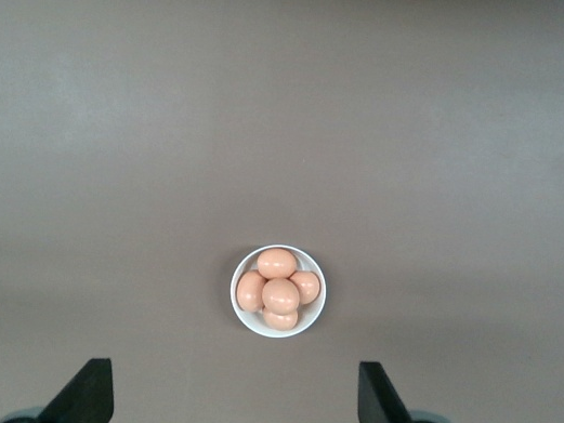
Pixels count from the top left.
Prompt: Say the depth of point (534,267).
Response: 584 mm

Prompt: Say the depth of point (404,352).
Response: 587 mm

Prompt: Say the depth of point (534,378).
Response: 599 mm

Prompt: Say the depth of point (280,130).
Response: 552 mm

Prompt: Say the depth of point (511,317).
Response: 589 mm

